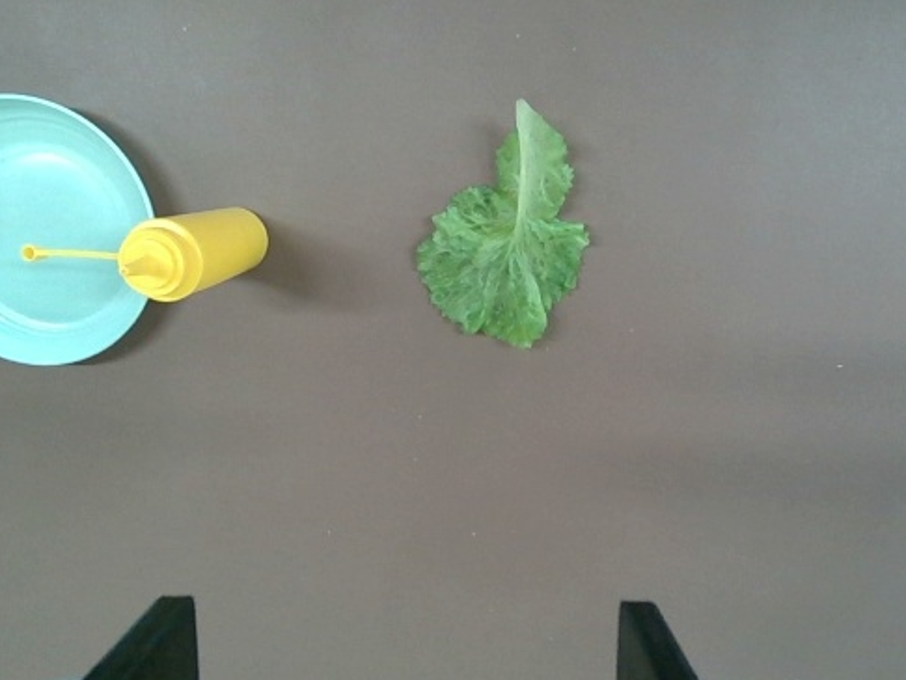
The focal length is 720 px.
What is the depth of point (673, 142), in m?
0.516
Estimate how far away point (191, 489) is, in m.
0.602
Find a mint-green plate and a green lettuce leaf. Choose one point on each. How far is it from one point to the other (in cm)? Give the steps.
Mint-green plate: pixel (6, 172), depth: about 53.6 cm
Green lettuce leaf: pixel (500, 259), depth: about 52.9 cm
Offset in the image plane: about 37.6 cm
Depth offset = 53.6 - 52.9 = 0.7 cm
Straight-line distance = sqrt(offset in the image plane^2 + depth offset^2) = sqrt(37.6^2 + 0.7^2) = 37.6 cm
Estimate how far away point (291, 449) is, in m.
0.589
